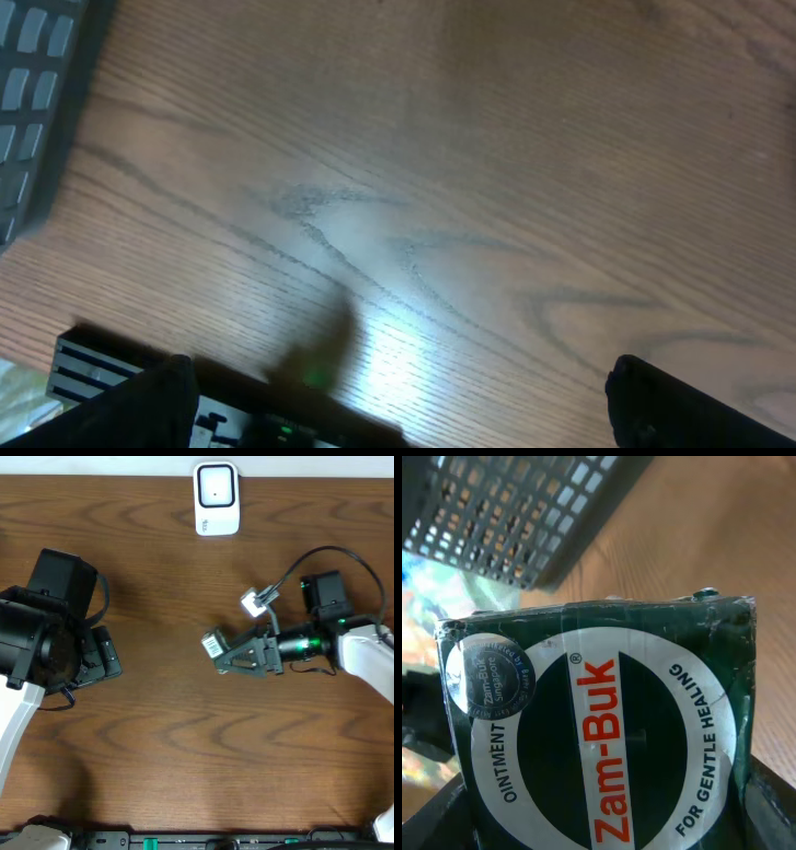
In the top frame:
fingertip-to-black rail near column 105, row 367 lateral offset - left by 24.4 cm
TCP to the black rail near column 105, row 367 along tool axis - 19.6 cm
